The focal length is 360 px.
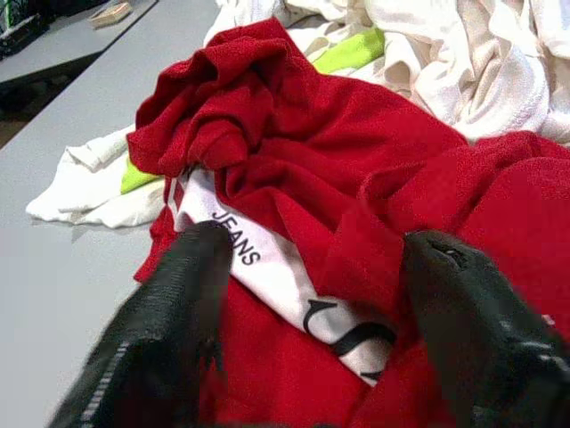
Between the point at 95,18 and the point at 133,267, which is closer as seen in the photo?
the point at 133,267

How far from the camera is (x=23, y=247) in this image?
0.979 ft

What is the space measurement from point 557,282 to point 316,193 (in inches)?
3.21

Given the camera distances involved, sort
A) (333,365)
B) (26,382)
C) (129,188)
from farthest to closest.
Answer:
1. (129,188)
2. (26,382)
3. (333,365)

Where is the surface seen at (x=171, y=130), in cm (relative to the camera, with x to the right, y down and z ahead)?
(-5.5, -4.1, 17.0)

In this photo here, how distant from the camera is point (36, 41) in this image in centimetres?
89.4

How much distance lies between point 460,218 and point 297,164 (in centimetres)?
7.2

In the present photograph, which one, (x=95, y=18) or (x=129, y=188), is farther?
(x=95, y=18)

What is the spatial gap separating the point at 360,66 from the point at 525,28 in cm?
10.0

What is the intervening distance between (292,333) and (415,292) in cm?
5.8

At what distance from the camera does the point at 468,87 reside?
0.165 m

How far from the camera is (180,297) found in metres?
0.065

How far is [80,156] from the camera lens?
317 mm

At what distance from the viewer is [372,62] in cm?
22.6

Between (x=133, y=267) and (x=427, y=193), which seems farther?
(x=133, y=267)

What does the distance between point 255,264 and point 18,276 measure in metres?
0.231

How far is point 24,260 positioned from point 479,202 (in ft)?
1.061

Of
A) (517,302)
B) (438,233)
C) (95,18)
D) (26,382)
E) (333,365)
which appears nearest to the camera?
(517,302)

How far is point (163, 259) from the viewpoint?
0.249 feet

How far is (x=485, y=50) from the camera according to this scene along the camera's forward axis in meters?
0.162

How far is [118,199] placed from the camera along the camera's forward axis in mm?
276

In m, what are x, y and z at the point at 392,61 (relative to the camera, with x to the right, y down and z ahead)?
(0.059, -0.086, 0.197)

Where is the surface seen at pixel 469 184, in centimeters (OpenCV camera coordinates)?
(5.6, -1.0, 11.0)
